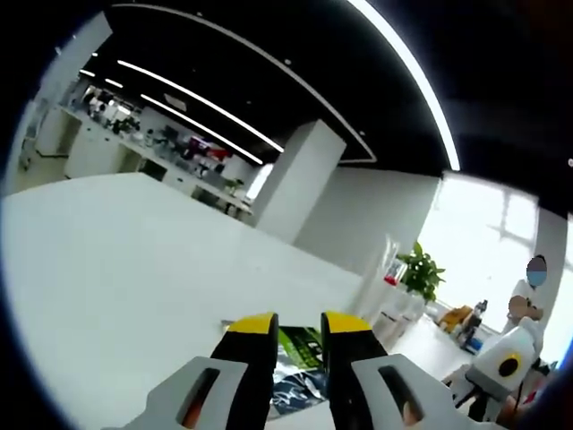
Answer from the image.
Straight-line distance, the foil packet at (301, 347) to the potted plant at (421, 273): 3.0 ft.
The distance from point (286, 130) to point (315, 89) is 5.3 ft.
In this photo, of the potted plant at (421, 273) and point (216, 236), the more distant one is the potted plant at (421, 273).
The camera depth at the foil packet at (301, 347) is 0.7 ft.
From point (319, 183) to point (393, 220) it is 4.4 ft.
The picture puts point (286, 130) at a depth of 12.2 ft.
